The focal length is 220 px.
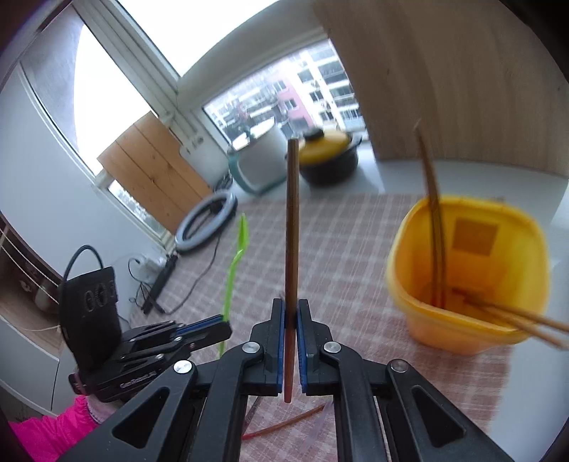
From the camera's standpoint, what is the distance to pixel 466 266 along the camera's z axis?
19.0 cm

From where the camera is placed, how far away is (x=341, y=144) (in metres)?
0.421

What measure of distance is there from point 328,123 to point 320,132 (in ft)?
0.676

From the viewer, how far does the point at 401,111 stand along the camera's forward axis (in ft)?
1.104

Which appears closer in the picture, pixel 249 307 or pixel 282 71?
pixel 249 307

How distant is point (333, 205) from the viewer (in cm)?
43.7

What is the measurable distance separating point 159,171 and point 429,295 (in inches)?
32.50

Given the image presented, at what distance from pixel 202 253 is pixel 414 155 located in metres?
0.593

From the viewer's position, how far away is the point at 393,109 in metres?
0.343

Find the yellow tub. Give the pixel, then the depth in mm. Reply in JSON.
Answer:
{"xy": [420, 269], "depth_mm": 213}

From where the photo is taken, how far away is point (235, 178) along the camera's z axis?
55.6 centimetres

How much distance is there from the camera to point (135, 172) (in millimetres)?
579

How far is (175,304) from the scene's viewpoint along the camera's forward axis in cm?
50.6

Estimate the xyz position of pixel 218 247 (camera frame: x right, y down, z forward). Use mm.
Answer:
(-178, 1, 554)

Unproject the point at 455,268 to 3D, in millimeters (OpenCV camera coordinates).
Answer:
(204, 25, 206)

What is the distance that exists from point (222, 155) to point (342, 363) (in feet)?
3.004

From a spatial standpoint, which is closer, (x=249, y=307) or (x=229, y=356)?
(x=229, y=356)

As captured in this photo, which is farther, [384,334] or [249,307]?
[249,307]
